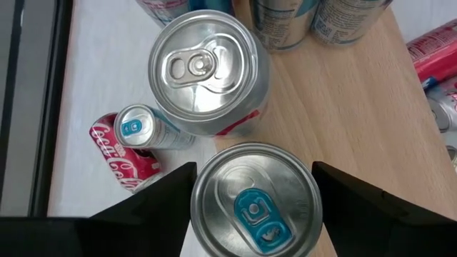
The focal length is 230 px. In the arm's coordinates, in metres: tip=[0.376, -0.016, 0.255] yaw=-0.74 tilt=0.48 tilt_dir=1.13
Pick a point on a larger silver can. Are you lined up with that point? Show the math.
Larger silver can: pixel (203, 68)
Spot straight below the gripper: (251, 171)
Error right in the image ≈ -0.020 m
Error up in the image ≈ 0.048 m
Image right, in the arm's axes = (cos(yaw), sin(yaw)) = (cos(-0.74), sin(-0.74)) = (0.738, -0.674)
Image up, in the arm's axes = (-sin(yaw), cos(yaw)) = (0.674, 0.738)
Move = error right × image right + error up × image up = -0.020 × (0.738, -0.674) + 0.048 × (0.674, 0.738) = (0.018, 0.049) m
New position = tip + move = (0.376, -0.016) + (0.018, 0.049) = (0.394, 0.033) m
Distance to move = √(0.018² + 0.049²) = 0.052 m
Lined up (within 0.02 m)? 0.052 ≥ 0.02, so no
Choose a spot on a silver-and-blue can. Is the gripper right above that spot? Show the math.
Silver-and-blue can: pixel (258, 203)
Spot straight below the gripper: (251, 171)
Error right in the image ≈ 0.004 m
Error up in the image ≈ -0.011 m
Image right, in the arm's axes = (cos(yaw), sin(yaw)) = (cos(-0.74), sin(-0.74)) = (0.738, -0.674)
Image up, in the arm's axes = (-sin(yaw), cos(yaw)) = (0.674, 0.738)
Move = error right × image right + error up × image up = 0.004 × (0.738, -0.674) + (-0.011) × (0.674, 0.738) = (-0.004, -0.011) m
New position = tip + move = (0.376, -0.016) + (-0.004, -0.011) = (0.372, -0.027) m
Distance to move = √((-0.004)² + (-0.011)²) = 0.012 m
Lined up (within 0.02 m)? 0.012 < 0.02, so yes
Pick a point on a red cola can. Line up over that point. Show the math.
Red cola can: pixel (117, 154)
Spot straight below the gripper: (251, 171)
Error right in the image ≈ -0.206 m
Error up in the image ≈ 0.009 m
Image right, in the arm's axes = (cos(yaw), sin(yaw)) = (cos(-0.74), sin(-0.74)) = (0.738, -0.674)
Image up, in the arm's axes = (-sin(yaw), cos(yaw)) = (0.674, 0.738)
Move = error right × image right + error up × image up = -0.206 × (0.738, -0.674) + 0.009 × (0.674, 0.738) = (-0.146, 0.145) m
New position = tip + move = (0.376, -0.016) + (-0.146, 0.145) = (0.230, 0.129) m
Distance to move = √((-0.146)² + 0.145²) = 0.206 m
Already lined up (within 0.02 m)? 0.206 ≥ 0.02, so no
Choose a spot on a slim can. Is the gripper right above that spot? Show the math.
Slim can: pixel (137, 128)
Spot straight below the gripper: (251, 171)
Error right in the image ≈ -0.135 m
Error up in the image ≈ 0.038 m
Image right, in the arm's axes = (cos(yaw), sin(yaw)) = (cos(-0.74), sin(-0.74)) = (0.738, -0.674)
Image up, in the arm's axes = (-sin(yaw), cos(yaw)) = (0.674, 0.738)
Move = error right × image right + error up × image up = -0.135 × (0.738, -0.674) + 0.038 × (0.674, 0.738) = (-0.074, 0.119) m
New position = tip + move = (0.376, -0.016) + (-0.074, 0.119) = (0.302, 0.103) m
Distance to move = √((-0.074)² + 0.119²) = 0.140 m
Lined up (within 0.02 m)? 0.140 ≥ 0.02, so no
